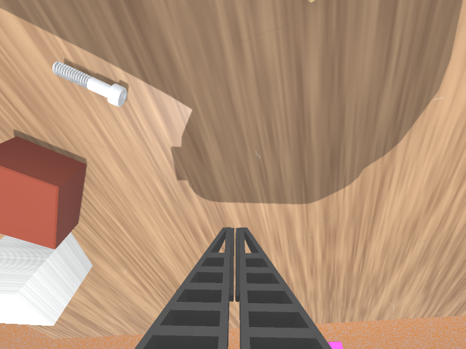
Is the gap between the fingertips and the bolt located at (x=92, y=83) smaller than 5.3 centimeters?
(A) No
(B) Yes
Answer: (A)
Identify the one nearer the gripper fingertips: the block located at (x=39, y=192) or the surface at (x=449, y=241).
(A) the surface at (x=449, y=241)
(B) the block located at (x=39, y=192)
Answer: (B)
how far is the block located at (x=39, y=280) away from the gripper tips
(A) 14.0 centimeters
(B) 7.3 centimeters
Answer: (A)
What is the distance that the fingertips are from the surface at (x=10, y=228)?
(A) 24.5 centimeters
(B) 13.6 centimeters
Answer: (B)
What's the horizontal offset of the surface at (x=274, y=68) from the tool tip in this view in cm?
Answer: right by 1.6 centimeters
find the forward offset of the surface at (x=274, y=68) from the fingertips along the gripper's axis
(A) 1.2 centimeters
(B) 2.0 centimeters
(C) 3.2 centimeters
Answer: (C)
